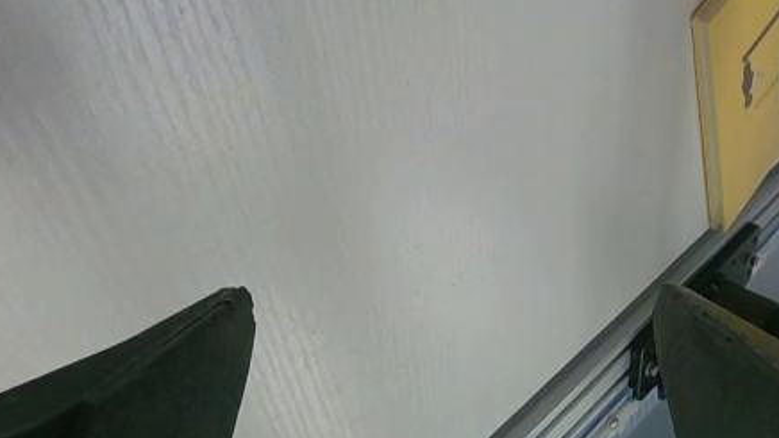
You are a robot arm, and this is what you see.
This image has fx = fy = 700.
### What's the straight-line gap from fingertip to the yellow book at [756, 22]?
39.6cm, roughly.

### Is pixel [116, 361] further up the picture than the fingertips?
No.

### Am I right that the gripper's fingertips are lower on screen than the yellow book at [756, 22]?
Yes.

